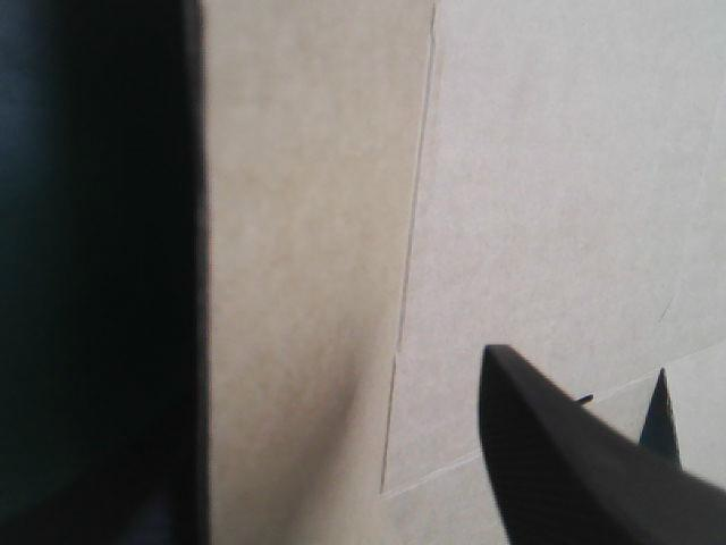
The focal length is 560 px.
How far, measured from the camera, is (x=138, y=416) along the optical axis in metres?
0.125

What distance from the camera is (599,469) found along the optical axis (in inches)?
2.85

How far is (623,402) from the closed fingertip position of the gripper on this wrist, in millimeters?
208

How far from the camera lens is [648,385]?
29.0cm

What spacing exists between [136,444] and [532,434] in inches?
2.36

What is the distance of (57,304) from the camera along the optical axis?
10.9 cm

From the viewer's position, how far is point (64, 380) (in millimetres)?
113

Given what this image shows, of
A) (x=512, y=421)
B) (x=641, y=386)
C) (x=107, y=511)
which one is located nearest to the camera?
(x=107, y=511)

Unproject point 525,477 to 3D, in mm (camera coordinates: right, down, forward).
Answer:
(27, 38, 93)

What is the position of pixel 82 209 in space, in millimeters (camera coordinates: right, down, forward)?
(-52, -7, 107)

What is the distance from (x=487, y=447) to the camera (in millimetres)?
114

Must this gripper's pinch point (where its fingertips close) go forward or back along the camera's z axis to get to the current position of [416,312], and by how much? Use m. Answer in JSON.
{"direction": "forward", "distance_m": 0.049}

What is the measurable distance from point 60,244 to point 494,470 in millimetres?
93

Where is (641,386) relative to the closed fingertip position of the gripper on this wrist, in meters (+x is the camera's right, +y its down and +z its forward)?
(0.141, 0.040, 0.166)

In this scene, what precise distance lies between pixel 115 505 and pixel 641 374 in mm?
275

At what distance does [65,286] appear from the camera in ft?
0.356

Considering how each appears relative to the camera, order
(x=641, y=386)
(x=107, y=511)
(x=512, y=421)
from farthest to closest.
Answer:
(x=641, y=386) → (x=512, y=421) → (x=107, y=511)

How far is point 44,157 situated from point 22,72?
1.5 centimetres

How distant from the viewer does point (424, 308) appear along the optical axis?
17.0cm

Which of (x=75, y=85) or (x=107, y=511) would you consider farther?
(x=75, y=85)

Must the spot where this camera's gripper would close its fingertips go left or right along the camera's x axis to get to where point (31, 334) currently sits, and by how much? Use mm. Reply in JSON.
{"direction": "left", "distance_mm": 64}

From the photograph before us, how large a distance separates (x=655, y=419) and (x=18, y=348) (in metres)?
0.312

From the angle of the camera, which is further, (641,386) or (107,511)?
(641,386)

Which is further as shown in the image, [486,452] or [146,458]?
[486,452]

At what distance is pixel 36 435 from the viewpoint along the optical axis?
0.113m

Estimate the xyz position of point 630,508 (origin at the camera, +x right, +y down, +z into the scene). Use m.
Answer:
(0.030, 0.029, 0.063)
